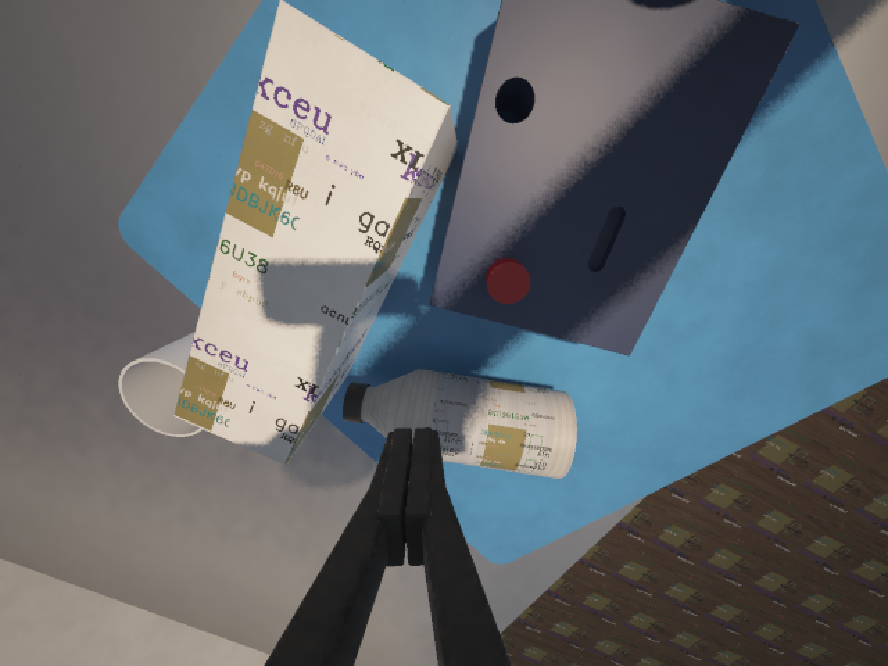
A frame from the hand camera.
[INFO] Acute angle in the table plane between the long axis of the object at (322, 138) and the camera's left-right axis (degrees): 62
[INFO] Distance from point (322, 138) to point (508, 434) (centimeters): 19
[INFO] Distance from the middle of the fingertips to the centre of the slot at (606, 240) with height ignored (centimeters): 11
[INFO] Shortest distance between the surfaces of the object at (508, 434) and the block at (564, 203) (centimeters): 5
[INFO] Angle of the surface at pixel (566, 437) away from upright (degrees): 58
